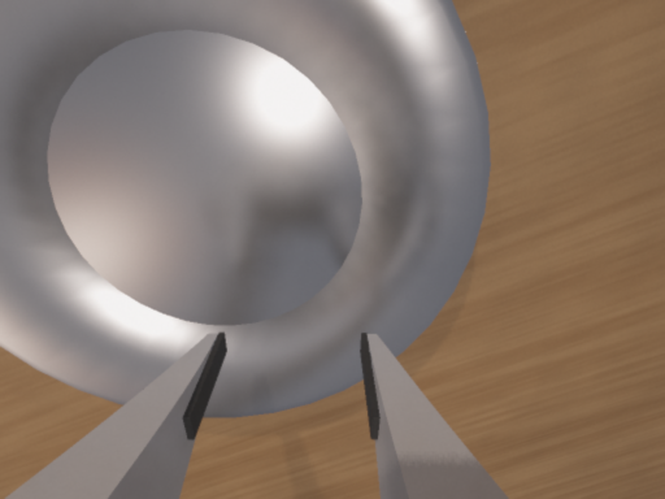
Q1. I'd like the distance from the camera to the plate at <233, 187>.
A: 11.6 cm B: 22.3 cm
A1. A

Q2. Give me the direct distance from the surface at <4, 159> to the plate at <233, 187>.
A: 4.3 cm B: 6.5 cm
A2. B

Q3. Work out how far the surface at <656, 441> is from the camera's viewpoint.
A: 20.7 cm B: 30.1 cm
A3. A

